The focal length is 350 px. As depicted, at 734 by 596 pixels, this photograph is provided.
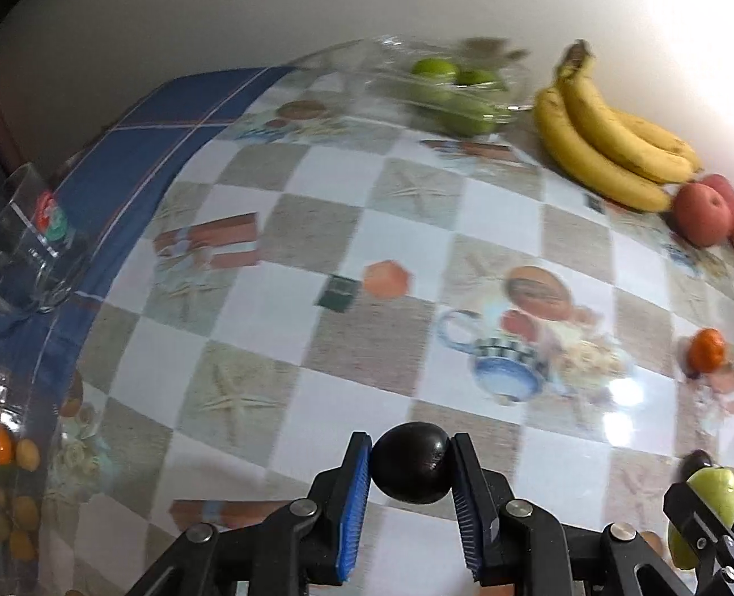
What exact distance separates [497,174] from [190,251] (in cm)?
25.8

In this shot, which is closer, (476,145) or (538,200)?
(538,200)

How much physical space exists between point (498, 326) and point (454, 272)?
1.82 inches

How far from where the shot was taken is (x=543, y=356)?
0.197m

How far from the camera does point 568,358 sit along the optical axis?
195 mm

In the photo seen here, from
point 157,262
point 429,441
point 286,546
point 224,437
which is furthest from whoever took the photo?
point 157,262

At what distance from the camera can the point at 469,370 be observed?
0.194 meters

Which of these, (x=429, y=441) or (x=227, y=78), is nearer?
(x=429, y=441)

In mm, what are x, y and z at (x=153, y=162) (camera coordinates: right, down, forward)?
(-234, -156, 310)

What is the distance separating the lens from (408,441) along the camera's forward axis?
100mm

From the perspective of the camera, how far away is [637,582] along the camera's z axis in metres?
0.033

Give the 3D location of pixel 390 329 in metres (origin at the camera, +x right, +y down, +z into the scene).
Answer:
(0.014, 0.019, 0.207)

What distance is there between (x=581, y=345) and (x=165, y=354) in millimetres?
279

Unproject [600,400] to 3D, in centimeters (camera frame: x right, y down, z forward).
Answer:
(15.1, 6.2, 18.1)

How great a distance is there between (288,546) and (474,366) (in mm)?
161

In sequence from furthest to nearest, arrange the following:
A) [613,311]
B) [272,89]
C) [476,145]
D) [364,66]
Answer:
[272,89], [364,66], [476,145], [613,311]

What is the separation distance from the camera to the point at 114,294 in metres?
0.227

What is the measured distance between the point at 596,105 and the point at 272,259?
0.314 metres

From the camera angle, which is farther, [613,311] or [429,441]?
[613,311]

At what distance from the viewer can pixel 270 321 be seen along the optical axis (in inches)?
8.32

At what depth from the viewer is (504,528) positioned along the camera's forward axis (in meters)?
0.060

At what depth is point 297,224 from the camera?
0.811ft

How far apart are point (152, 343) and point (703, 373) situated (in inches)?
16.95
